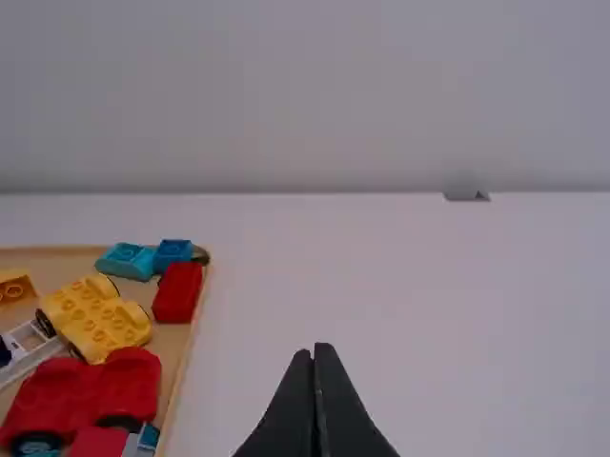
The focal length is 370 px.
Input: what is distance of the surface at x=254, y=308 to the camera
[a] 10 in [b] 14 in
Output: b
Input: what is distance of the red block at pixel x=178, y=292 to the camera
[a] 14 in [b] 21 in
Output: a
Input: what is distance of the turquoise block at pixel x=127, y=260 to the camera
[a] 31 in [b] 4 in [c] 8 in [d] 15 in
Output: d
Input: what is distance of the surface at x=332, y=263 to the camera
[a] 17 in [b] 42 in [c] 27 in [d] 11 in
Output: a
